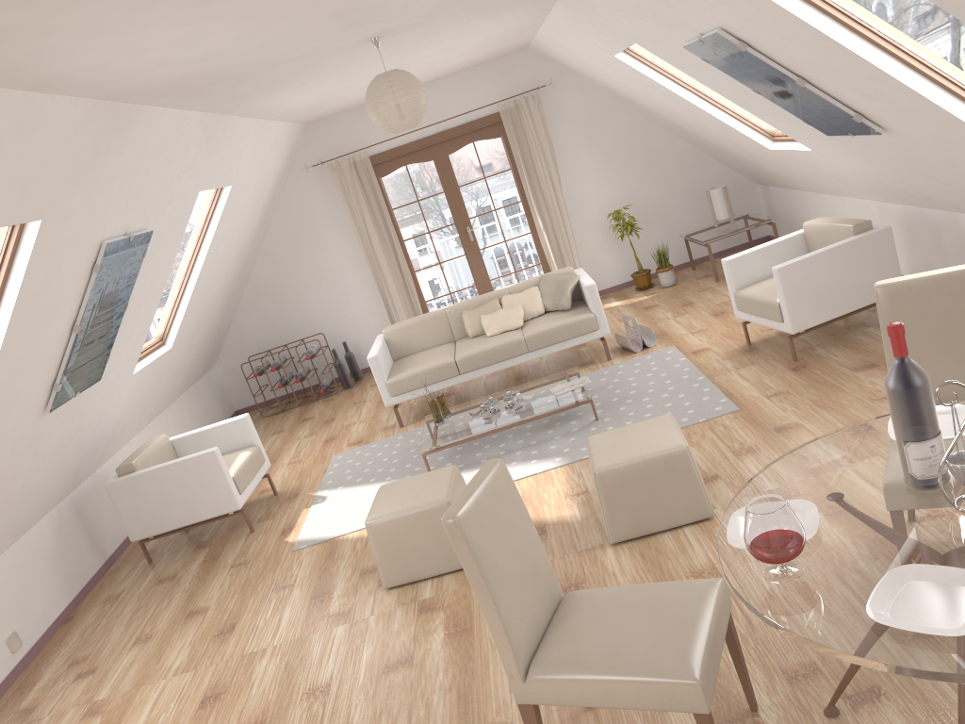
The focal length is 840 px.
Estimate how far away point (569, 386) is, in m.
5.691
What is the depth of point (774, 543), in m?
1.879
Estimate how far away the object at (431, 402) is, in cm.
579.9
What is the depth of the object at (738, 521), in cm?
214.6
